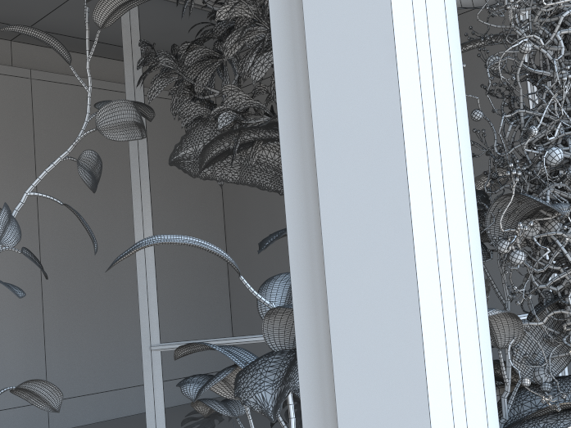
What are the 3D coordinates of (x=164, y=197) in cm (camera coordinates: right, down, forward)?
(-148, -20, 891)

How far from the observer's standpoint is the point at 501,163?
1.13 meters

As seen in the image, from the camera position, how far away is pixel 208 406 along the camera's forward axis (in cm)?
112

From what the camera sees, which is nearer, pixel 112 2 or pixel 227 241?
pixel 112 2

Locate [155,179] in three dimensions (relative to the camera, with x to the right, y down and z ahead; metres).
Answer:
(-1.58, -0.42, 8.86)

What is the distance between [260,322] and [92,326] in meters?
2.06

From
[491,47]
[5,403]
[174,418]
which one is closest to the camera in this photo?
[491,47]

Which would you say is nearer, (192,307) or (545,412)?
(545,412)

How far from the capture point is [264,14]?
1.34 meters

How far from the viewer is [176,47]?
1999 mm

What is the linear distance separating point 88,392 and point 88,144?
2761 millimetres

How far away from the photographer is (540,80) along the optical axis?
1.05m

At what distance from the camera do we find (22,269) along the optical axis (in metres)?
7.59

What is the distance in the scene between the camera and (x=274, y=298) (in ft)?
3.21

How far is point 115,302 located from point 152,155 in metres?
1.85

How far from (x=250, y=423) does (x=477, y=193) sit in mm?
517

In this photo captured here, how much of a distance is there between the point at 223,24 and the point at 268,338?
1.14 metres

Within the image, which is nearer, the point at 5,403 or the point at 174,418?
the point at 5,403

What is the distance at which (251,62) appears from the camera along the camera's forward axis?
4.56 ft

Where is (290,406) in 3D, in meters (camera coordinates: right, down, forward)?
(0.01, 0.24, 0.92)

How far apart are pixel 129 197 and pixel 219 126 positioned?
7.34m

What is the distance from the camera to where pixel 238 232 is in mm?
9306

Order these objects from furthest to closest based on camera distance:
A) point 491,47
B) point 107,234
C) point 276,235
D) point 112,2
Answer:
point 107,234
point 491,47
point 112,2
point 276,235
